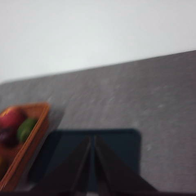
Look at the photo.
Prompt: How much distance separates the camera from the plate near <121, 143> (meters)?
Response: 0.445m

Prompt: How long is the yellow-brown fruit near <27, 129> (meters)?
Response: 0.069m

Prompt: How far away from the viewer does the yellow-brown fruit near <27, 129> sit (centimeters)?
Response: 51.8cm

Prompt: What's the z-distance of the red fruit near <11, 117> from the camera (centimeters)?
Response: 57.0cm

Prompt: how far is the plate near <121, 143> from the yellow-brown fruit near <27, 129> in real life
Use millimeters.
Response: 262mm

